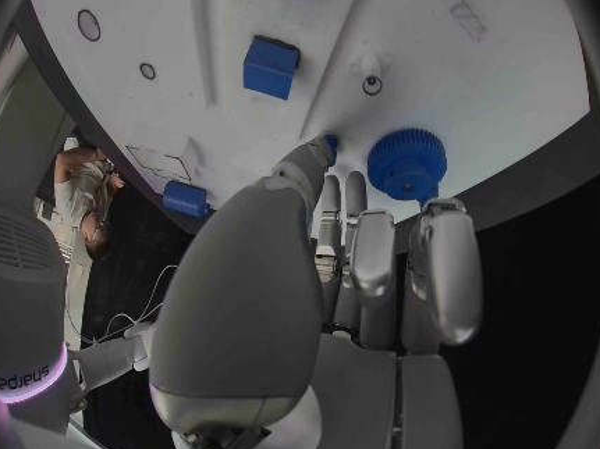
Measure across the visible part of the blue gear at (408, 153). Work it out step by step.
True size ≈ 4.3 cm
Edges: (399, 200), (414, 128)
Apparent size = √((414 − 399)² + (200 − 128)²) = 74 px
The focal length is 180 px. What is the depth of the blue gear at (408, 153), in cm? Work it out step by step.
Depth = focal length × true size / apparent size = 180 × 4.3 / 74 = 10.5 cm
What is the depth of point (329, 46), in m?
0.07
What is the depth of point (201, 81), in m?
0.09
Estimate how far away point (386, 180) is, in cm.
11.4
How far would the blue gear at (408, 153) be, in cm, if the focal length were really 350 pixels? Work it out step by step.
Depth = focal length × true size / apparent size = 350 × 4.3 / 74 = 20.3 cm
